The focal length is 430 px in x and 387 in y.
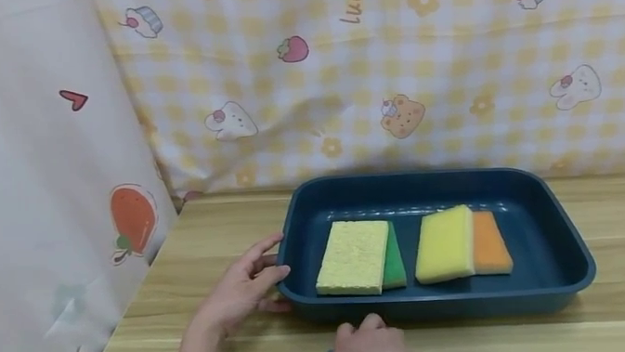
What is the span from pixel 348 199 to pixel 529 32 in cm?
34.5

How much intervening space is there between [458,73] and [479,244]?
24.7 cm

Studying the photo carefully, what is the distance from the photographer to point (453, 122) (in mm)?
601

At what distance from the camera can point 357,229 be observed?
0.559 metres

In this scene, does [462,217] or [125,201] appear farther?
[125,201]

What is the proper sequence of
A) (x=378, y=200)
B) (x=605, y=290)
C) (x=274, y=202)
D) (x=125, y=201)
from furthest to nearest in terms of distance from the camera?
1. (x=274, y=202)
2. (x=378, y=200)
3. (x=125, y=201)
4. (x=605, y=290)

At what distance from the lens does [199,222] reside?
755 mm

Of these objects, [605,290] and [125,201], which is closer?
[605,290]

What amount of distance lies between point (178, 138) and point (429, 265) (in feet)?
1.351

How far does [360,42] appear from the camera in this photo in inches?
22.65

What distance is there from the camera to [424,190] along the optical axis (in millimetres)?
662

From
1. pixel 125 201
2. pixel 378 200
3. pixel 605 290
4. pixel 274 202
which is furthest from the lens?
pixel 274 202

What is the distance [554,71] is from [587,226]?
0.790ft

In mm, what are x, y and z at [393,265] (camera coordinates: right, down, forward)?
(100, 125, 527)

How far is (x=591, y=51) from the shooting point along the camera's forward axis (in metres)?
0.542

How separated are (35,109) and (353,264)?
375 mm

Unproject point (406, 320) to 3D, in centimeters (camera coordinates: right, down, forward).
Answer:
(10.7, 18.3, 47.7)

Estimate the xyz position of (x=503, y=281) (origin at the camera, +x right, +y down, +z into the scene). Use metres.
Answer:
(0.226, 0.140, 0.487)

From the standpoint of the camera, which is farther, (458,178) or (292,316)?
(458,178)

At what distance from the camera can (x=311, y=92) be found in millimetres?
618

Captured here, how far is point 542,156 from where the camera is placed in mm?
629

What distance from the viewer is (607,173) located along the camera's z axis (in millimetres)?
651

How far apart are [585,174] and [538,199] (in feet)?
0.589
